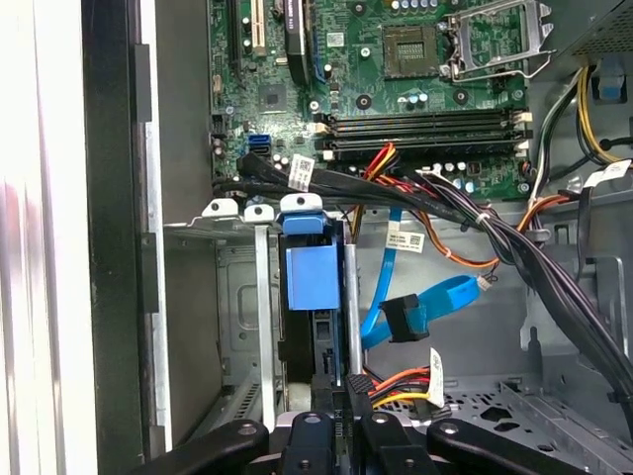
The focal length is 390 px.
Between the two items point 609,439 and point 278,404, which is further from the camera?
point 609,439

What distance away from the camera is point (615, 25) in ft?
0.778

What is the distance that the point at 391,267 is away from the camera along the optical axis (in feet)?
0.862

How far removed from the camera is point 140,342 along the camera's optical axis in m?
0.151

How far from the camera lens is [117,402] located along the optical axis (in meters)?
0.148

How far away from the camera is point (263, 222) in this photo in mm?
166

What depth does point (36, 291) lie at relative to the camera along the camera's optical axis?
0.332 m

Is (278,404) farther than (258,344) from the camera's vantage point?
No

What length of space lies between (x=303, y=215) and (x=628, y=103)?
1.003 ft

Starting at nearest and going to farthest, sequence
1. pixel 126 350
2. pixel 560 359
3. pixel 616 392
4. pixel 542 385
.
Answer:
pixel 126 350 → pixel 616 392 → pixel 560 359 → pixel 542 385

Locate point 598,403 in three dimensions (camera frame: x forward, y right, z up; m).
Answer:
(0.240, 0.176, -0.100)

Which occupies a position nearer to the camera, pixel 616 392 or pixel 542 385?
pixel 616 392

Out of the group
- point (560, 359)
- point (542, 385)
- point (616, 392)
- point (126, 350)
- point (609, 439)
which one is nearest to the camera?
point (126, 350)

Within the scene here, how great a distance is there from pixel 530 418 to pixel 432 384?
126 mm

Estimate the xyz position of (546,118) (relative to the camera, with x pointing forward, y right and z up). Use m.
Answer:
(0.296, 0.177, 0.094)

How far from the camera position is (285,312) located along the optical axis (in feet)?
0.550

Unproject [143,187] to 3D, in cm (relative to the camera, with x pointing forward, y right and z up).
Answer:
(15.5, -6.7, 2.2)

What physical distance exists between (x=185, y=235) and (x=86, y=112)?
0.099 metres

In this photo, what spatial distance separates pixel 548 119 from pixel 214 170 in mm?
258

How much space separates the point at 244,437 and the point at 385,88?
27.5 centimetres

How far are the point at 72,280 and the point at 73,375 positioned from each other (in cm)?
8.1

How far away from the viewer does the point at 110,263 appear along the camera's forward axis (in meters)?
0.150

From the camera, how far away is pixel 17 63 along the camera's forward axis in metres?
0.334
